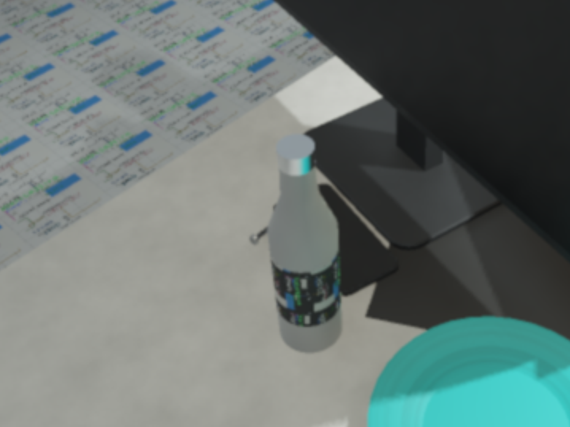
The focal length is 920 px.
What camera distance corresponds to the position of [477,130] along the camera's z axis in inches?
33.71

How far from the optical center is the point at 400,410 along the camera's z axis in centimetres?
79.8

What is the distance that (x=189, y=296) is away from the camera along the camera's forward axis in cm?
92.3

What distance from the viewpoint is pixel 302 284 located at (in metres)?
0.792

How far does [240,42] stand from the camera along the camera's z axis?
7.896 ft

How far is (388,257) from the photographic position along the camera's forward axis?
0.925 m

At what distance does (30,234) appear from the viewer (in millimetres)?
1972

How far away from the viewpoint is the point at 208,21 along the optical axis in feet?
8.145

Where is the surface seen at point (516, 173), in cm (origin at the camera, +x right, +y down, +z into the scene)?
(21.3, -3.6, 82.7)

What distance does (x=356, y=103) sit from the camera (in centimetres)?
111.3
